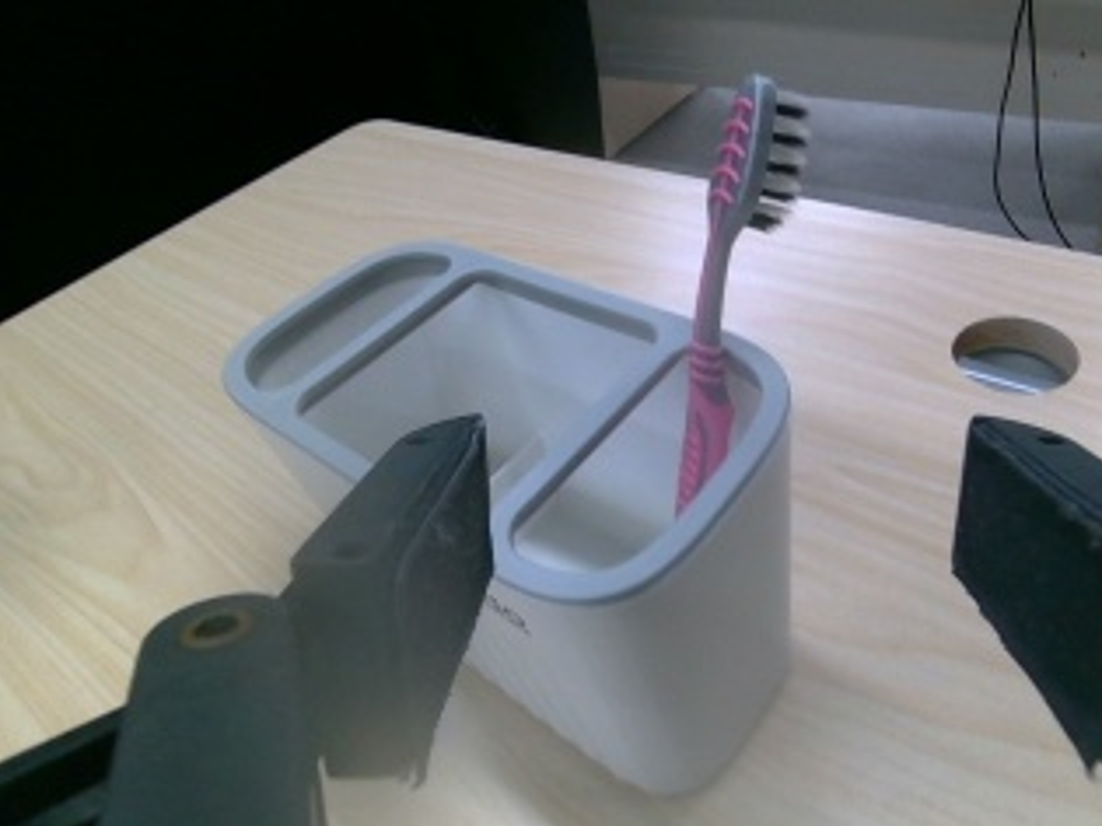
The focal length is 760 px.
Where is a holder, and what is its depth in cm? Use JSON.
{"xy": [617, 607], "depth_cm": 13.6}
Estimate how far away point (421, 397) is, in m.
0.234
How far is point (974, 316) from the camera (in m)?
0.343
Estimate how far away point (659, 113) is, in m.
2.085
